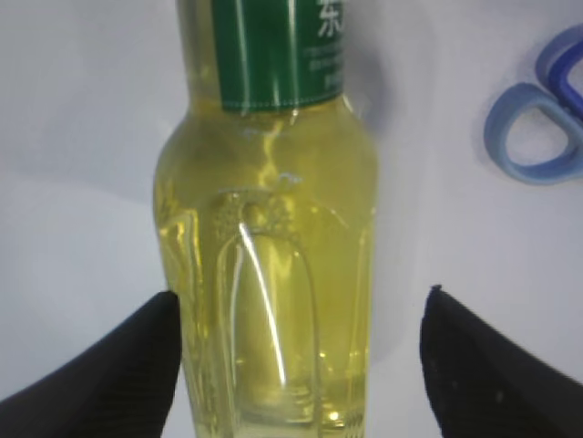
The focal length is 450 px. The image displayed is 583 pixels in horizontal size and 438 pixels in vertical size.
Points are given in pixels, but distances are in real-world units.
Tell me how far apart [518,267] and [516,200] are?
0.097 feet

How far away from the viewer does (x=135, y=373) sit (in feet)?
0.30

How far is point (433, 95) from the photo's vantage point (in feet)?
0.48

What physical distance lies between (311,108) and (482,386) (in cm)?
6.7

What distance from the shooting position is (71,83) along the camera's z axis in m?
0.15

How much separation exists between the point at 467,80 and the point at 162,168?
0.11 m

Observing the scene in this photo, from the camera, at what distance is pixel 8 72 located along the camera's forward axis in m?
0.15

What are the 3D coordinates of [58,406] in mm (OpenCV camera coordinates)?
(-36, 31, 70)

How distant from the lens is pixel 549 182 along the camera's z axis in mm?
153

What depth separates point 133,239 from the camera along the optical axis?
181mm

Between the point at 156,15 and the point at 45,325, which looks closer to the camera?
the point at 156,15

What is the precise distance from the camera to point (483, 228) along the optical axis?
16.6 cm

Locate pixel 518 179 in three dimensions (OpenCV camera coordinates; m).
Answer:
(0.077, -0.008, 0.154)

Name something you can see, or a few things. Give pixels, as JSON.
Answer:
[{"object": "bottle", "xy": [273, 255]}]

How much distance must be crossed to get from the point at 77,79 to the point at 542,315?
0.20 meters

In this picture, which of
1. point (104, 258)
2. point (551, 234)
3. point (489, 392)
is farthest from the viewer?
point (104, 258)

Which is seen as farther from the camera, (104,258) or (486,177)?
(104,258)

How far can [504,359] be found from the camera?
3.34 inches
